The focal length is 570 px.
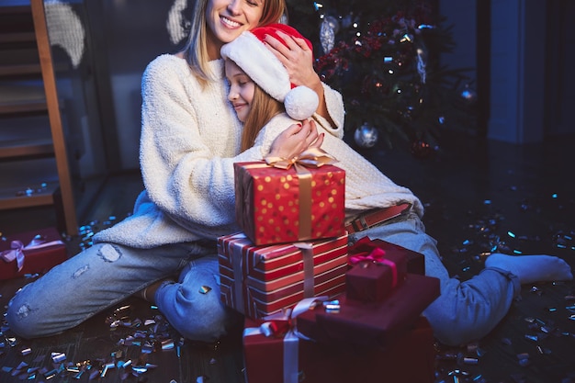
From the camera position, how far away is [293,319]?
1068 mm

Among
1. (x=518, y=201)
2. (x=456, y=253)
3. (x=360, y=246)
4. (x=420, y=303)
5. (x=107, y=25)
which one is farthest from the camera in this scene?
(x=107, y=25)

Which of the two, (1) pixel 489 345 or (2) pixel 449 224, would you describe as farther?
(2) pixel 449 224

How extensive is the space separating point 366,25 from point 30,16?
5.07 feet

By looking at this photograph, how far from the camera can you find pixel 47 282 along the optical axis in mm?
1412

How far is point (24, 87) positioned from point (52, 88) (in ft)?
2.79

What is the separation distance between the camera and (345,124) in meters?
2.78

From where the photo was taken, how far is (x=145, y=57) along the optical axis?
3498 mm

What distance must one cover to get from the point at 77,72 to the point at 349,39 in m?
1.49

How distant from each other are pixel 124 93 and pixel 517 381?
3009 millimetres

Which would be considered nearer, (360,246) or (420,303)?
(420,303)

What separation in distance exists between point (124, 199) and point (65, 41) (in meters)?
0.99

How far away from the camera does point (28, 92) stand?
2.89 meters

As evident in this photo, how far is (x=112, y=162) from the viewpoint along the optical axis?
142 inches

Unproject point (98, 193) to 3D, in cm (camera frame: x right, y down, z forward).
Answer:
(-102, 1, 309)

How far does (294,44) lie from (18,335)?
3.28 ft

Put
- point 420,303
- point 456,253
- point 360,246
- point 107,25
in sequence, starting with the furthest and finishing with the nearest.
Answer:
point 107,25
point 456,253
point 360,246
point 420,303

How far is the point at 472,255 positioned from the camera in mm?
1794

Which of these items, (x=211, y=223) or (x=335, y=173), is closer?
(x=335, y=173)

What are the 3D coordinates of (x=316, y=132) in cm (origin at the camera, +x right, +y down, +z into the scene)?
(7, -14, 132)

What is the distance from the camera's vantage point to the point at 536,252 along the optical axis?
1789 mm

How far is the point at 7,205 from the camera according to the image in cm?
238

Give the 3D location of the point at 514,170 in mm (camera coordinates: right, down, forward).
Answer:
(1202, -112, 3023)
